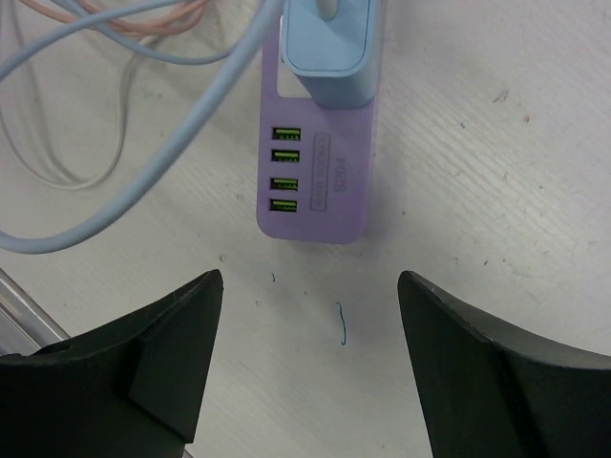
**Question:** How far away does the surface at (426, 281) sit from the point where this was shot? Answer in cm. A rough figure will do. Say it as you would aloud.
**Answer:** Thirteen centimetres.

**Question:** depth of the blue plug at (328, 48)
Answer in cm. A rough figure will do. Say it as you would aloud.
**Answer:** Eleven centimetres.

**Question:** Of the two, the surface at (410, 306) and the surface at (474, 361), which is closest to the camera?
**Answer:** The surface at (474, 361).

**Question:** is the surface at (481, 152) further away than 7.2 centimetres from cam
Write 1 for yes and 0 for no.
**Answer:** 1

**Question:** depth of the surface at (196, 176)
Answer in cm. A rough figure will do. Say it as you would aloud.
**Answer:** Twenty centimetres.

